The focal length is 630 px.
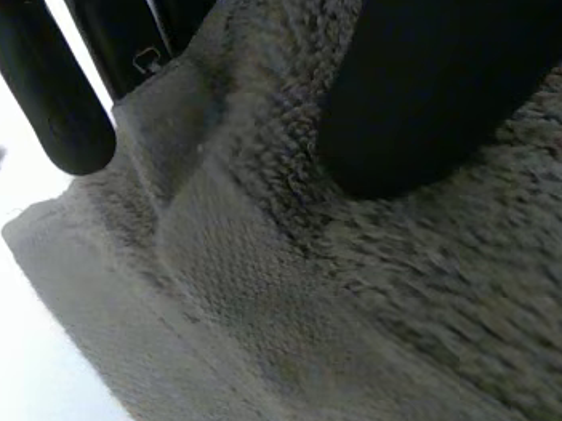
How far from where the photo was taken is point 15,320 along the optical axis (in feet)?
0.48

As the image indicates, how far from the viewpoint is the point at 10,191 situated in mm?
184

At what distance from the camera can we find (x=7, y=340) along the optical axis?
0.14m

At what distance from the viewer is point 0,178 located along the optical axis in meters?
0.19
